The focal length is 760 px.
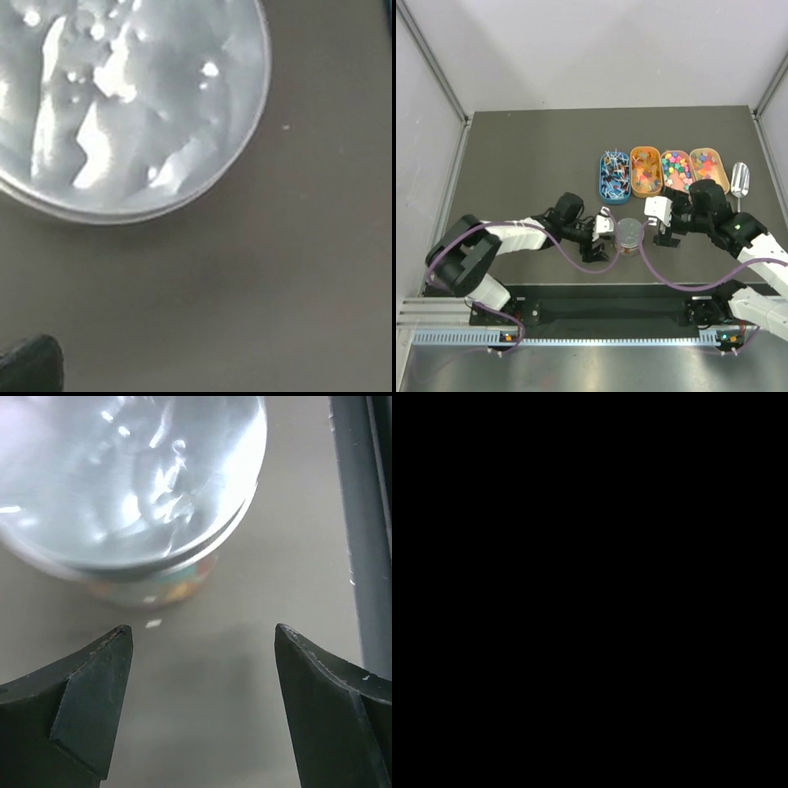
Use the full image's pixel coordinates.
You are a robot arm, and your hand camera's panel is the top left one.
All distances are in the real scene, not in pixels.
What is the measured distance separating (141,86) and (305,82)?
0.137 m

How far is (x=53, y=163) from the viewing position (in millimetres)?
186

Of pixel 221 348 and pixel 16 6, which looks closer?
pixel 16 6

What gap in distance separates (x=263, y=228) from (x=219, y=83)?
119 mm

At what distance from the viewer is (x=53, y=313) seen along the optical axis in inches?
11.24

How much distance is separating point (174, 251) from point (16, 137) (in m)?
0.122

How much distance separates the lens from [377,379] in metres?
0.315

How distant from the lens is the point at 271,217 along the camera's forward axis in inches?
12.13

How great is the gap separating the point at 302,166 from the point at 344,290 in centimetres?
5.5

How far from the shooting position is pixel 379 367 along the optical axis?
31.6 centimetres

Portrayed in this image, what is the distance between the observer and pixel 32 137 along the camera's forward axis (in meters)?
0.186

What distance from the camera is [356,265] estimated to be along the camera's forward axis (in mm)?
316

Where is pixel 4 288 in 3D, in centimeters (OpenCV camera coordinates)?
(-6.8, 3.4, 28.2)

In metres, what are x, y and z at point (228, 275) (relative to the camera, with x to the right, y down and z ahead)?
(0.014, 0.032, 0.302)

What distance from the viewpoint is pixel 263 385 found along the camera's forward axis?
0.303 metres

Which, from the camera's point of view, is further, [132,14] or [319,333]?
[319,333]

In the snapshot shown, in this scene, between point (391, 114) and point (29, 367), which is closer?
point (29, 367)
